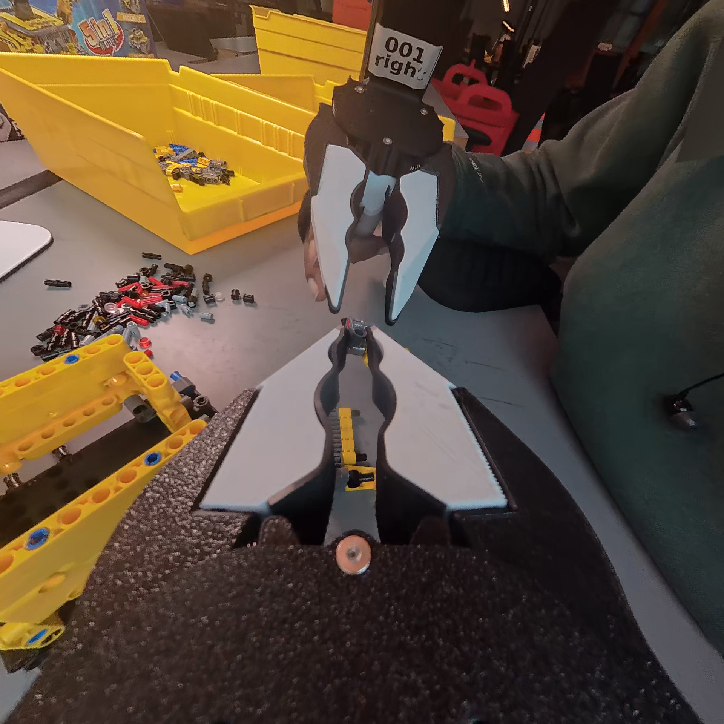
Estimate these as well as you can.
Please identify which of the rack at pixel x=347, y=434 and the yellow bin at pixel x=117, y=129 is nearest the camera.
Should be the rack.
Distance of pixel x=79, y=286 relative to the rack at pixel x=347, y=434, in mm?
They're about 261mm apart.
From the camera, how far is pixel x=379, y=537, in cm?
Looks like 16.6cm.
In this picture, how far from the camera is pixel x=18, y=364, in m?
0.201m.
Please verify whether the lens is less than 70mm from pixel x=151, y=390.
no
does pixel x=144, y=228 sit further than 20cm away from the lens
yes
